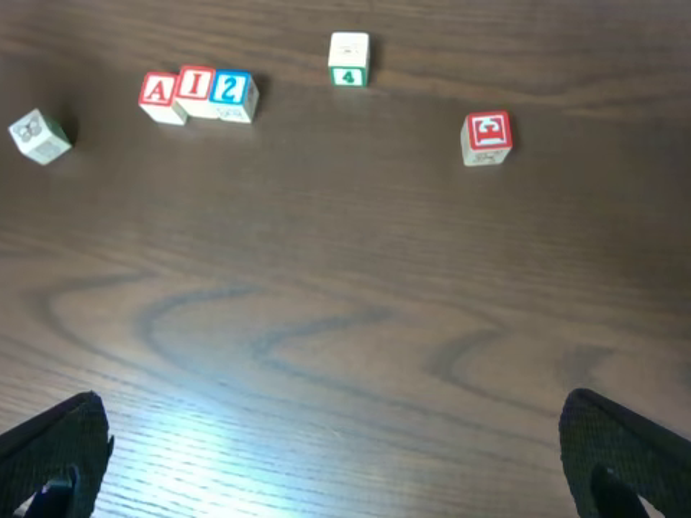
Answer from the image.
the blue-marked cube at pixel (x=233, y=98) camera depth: 37 cm
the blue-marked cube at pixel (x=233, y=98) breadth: 4 cm
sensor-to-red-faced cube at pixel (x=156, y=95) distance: 38 cm
